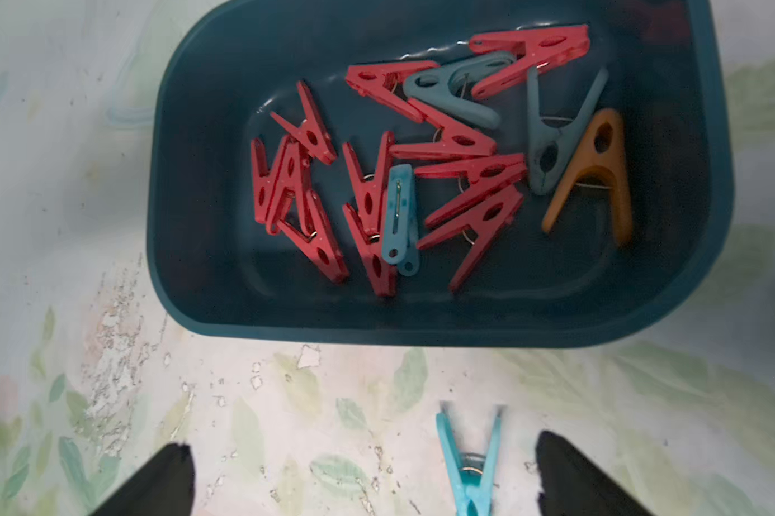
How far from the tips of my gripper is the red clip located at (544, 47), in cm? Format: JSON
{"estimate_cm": 19}
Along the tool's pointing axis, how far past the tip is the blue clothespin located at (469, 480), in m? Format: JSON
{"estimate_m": 0.05}
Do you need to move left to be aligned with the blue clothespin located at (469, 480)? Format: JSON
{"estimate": false}
